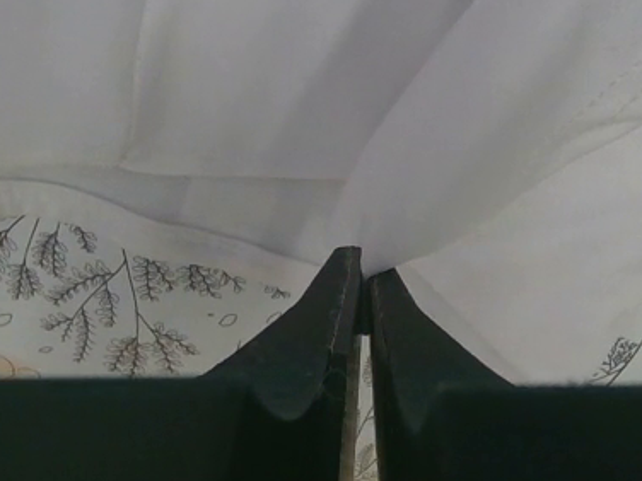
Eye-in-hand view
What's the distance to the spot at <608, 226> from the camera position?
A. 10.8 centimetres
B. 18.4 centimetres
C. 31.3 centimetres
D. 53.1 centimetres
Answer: B.
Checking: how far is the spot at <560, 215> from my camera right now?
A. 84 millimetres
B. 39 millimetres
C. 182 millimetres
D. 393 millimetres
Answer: C.
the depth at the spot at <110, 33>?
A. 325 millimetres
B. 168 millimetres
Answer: B.
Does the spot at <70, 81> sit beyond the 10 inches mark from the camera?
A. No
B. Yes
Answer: A.
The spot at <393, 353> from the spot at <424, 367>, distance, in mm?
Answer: 6 millimetres.
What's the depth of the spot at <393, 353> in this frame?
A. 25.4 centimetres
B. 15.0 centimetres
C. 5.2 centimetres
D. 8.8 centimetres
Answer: D.
